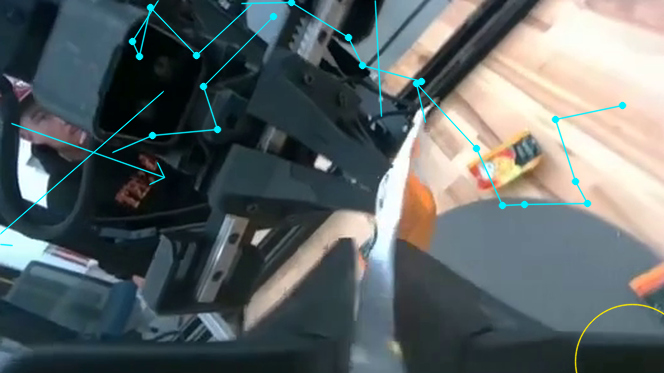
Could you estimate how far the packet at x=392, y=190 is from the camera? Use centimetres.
10.6 cm
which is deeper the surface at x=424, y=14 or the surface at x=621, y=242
the surface at x=424, y=14
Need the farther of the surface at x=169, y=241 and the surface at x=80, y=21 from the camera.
the surface at x=169, y=241
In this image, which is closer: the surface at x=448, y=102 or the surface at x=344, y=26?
the surface at x=344, y=26
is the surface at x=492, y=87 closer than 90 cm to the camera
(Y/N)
Y
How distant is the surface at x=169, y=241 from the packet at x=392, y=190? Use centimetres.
11.8 cm
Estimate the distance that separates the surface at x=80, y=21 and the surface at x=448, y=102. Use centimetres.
49.9 cm
